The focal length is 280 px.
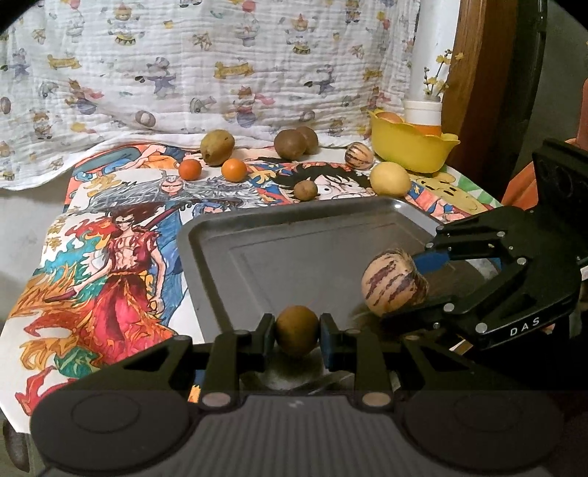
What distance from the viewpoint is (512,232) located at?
0.16m

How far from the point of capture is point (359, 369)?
0.08 metres

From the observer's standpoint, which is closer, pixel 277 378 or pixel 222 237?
pixel 277 378

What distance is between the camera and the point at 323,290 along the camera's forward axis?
22.1cm

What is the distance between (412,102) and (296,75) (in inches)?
9.11

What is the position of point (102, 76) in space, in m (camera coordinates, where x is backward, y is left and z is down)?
(-0.287, 0.320, -0.294)

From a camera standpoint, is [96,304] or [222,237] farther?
[222,237]

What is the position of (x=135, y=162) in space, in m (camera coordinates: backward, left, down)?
(-0.357, 0.255, -0.146)

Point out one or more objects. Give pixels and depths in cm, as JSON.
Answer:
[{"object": "tray", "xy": [221, 257], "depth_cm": 23.4}]

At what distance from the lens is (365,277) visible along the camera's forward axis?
0.19 meters

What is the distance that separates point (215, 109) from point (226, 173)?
166mm

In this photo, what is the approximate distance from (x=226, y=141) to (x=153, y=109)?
15.4 cm

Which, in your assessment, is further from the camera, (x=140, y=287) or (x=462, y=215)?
(x=462, y=215)

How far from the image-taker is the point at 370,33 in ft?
1.37

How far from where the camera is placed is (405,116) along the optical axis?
1.566 feet

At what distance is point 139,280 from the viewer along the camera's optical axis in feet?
0.64

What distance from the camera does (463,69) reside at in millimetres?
460

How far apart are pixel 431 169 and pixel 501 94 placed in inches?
15.48
